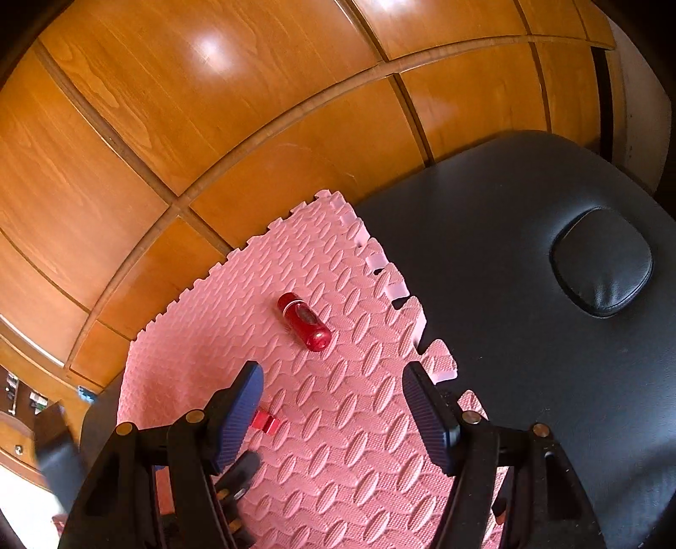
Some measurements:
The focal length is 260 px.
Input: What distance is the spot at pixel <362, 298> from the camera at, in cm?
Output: Roughly 24.0 centimeters.
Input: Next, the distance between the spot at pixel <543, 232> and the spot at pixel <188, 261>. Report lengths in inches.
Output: Roughly 20.8 inches.
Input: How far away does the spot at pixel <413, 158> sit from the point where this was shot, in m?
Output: Roughly 0.386 meters.
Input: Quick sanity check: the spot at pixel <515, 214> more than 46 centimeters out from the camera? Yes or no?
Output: No.
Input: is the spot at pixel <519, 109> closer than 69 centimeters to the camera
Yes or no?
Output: Yes.
